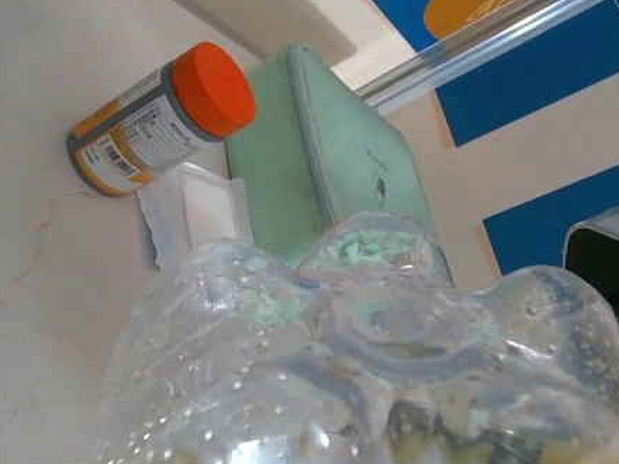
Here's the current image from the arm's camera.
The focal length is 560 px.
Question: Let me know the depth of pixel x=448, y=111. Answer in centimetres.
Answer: 78.6 centimetres.

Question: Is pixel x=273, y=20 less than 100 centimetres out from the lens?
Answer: Yes.

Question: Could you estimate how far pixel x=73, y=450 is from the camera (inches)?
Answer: 10.9 inches.

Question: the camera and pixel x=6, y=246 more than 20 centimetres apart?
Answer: Yes.

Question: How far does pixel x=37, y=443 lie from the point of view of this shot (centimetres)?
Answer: 26.5 centimetres.

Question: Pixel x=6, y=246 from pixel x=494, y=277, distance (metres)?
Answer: 0.583 metres.

